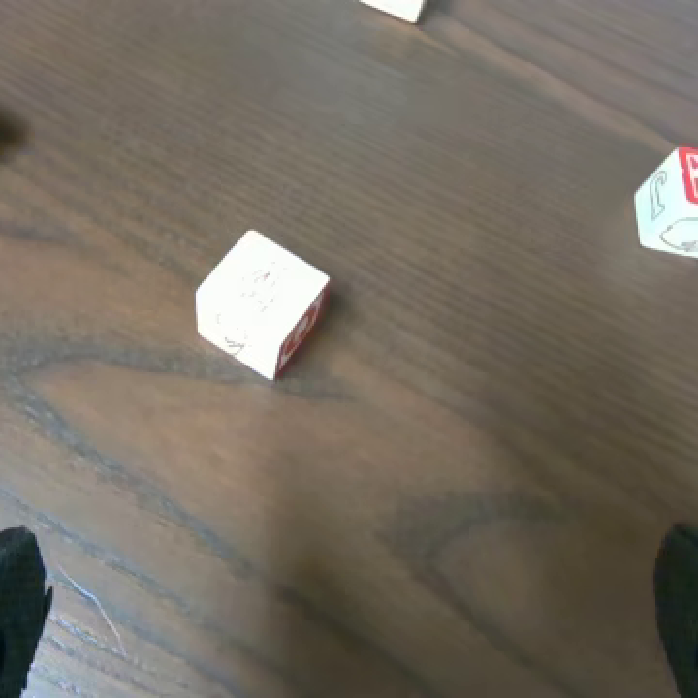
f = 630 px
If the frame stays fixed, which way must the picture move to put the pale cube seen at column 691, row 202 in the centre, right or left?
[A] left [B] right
[A] left
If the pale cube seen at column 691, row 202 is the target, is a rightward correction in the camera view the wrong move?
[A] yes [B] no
[B] no
